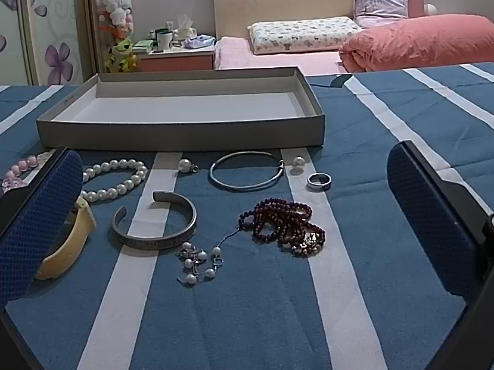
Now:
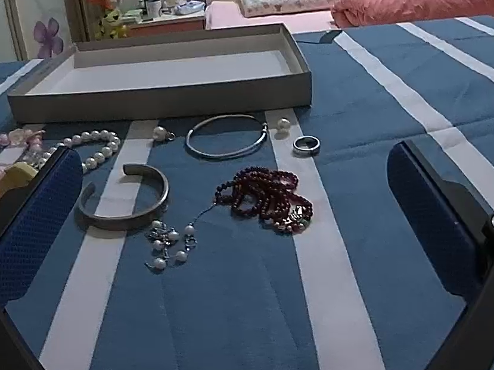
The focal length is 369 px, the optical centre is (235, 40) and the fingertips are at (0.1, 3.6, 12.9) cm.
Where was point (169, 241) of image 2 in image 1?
[198, 260]
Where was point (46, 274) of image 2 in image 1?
[82, 286]
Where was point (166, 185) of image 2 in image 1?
[194, 212]
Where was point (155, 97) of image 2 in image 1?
[178, 131]
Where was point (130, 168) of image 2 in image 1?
[159, 195]
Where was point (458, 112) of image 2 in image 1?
[456, 154]
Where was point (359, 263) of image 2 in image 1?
[365, 282]
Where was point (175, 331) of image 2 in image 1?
[205, 336]
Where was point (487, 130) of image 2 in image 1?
[482, 171]
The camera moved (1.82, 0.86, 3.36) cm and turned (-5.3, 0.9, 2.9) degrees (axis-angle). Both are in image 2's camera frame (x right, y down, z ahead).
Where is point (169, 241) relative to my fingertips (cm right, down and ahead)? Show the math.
Match in image 1: (198, 260)
Lens distortion: too large to triangulate
Estimated depth ≈ 19.4 cm
Right of the camera ≈ -4.0 cm
Down from the camera ≈ 12.0 cm
Offset = (right, down, depth) - fingertips = (-4.0, 12.0, 19.4) - (0.1, 3.6, 12.9) = (-4.1, 8.4, 6.5) cm
Between the fingers? no
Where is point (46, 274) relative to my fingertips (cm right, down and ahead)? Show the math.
Match in image 1: (82, 286)
Lens distortion: too large to triangulate
Estimated depth ≈ 16.3 cm
Right of the camera ≈ -11.1 cm
Down from the camera ≈ 13.8 cm
Offset = (right, down, depth) - fingertips = (-11.1, 13.8, 16.3) - (0.1, 3.6, 12.9) = (-11.2, 10.2, 3.4) cm
Between the fingers? no
